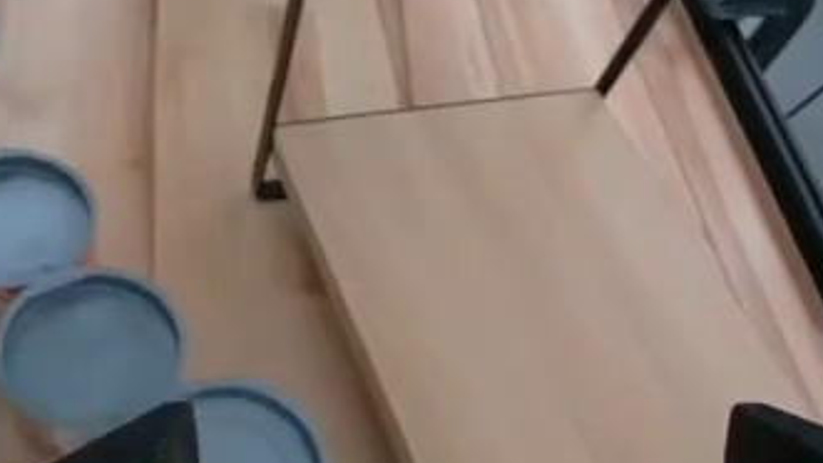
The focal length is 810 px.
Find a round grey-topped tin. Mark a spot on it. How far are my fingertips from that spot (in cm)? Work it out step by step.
Where the fingertips would meet: at (477, 432), depth ≈ 10.9 cm
Round grey-topped tin: at (88, 362), depth ≈ 28.7 cm
Forward = object depth − fingertip depth = 28.7 − 10.9 = 17.8 cm
Right of the fingertips ≈ -12.1 cm
Down from the fingertips ≈ 0.6 cm
Total distance = √(forward² + right² + down²) = √(17.8² + (-12.1)² + 0.6²) = 21.5 cm
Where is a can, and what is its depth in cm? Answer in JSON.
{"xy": [3, 210], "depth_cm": 30.9}
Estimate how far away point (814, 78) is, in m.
2.31
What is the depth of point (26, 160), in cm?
31.7
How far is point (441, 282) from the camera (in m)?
0.36
